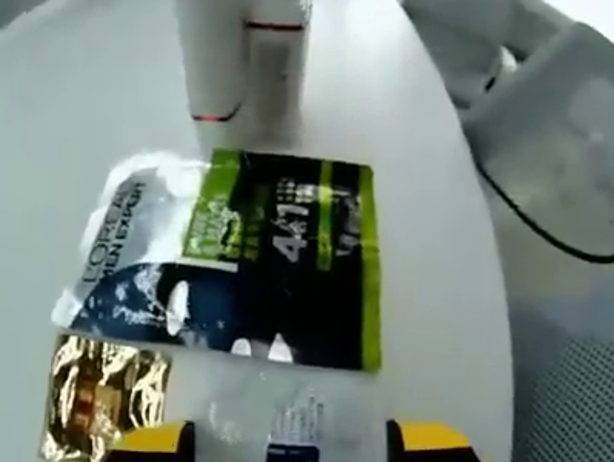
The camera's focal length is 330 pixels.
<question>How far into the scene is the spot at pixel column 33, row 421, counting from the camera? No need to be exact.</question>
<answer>around 4 in</answer>
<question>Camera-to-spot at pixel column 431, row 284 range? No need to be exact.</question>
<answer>around 6 in</answer>
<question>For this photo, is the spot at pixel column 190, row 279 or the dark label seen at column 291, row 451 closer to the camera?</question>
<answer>the dark label seen at column 291, row 451</answer>
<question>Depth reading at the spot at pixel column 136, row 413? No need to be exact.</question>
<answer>around 4 in</answer>
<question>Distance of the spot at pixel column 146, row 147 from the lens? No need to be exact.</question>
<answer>around 8 in</answer>
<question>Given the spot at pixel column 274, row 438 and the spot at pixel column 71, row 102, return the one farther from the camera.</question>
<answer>the spot at pixel column 71, row 102</answer>
